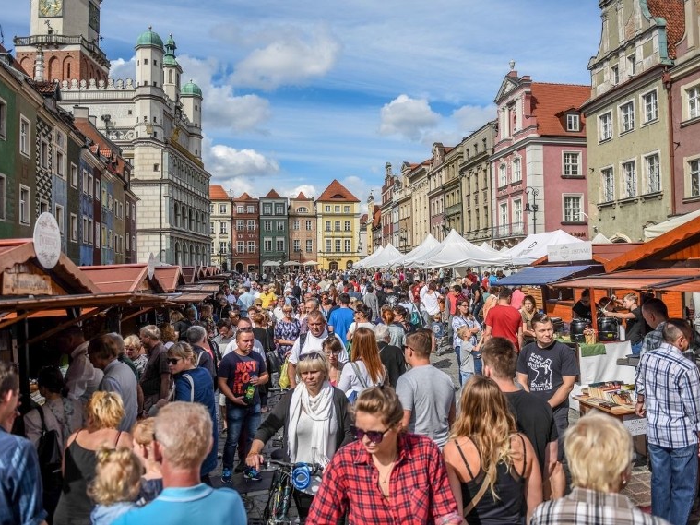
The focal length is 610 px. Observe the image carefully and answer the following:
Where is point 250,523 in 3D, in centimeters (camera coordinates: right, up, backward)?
(-81, -213, -498)

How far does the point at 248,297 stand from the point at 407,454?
54.4 feet

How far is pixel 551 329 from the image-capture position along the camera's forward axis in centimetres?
590

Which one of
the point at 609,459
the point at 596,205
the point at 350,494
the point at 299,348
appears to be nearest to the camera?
the point at 609,459

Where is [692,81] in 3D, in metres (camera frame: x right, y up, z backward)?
(12.90, 6.81, -22.75)

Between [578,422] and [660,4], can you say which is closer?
[578,422]

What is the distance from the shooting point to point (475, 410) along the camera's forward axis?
132 inches

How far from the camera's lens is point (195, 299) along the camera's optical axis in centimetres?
1147

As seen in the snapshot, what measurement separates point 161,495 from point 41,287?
4639 mm

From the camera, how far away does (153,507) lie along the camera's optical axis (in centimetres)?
244

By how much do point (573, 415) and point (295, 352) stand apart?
443 cm

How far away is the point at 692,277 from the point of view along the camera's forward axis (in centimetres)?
647

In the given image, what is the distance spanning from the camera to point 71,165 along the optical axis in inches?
1096

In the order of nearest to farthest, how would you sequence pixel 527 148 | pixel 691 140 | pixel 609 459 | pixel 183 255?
1. pixel 609 459
2. pixel 691 140
3. pixel 527 148
4. pixel 183 255

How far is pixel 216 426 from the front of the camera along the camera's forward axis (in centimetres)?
714

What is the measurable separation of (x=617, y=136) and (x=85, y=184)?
25.9 metres

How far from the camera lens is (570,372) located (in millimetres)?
5807

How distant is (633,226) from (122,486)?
27561 mm

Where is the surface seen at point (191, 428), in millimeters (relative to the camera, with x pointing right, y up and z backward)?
(-667, -699, -2578)

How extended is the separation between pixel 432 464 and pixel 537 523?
58 cm

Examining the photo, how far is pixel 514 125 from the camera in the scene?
140 ft

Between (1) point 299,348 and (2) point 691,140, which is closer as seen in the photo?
(1) point 299,348
